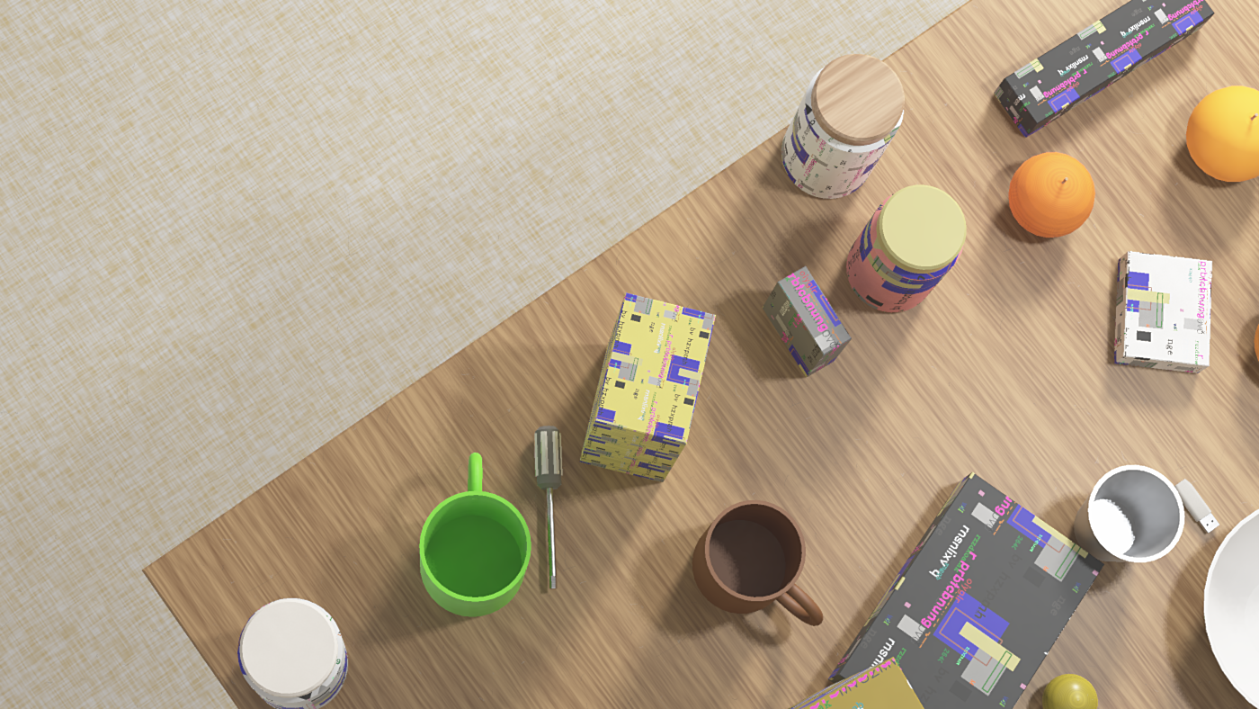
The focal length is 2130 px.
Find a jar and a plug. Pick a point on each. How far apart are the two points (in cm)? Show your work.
Jar: pixel (906, 248), depth ≈ 162.9 cm
Plug: pixel (1196, 506), depth ≈ 172.4 cm
Difference in the image plane ≈ 32.0 cm
Depth difference = 172.4 − 162.9 = 9.5 cm
Total distance = √(difference in the image plane² + depth difference²) = √(32.0² + 9.5²) = 33.4 cm
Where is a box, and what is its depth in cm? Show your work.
Location: (647, 388)
Edge pixels: (599, 376), (695, 399)
Size in pixels = √((695 − 599)² + (399 − 376)²) = 99 px
True size ≈ 7.1 cm
Depth = focal length × true size ÷ size in pixels = 2130 × 7.1 ÷ 99 = 152.8 cm
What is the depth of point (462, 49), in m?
2.692
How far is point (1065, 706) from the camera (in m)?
1.643
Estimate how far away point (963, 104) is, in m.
1.796
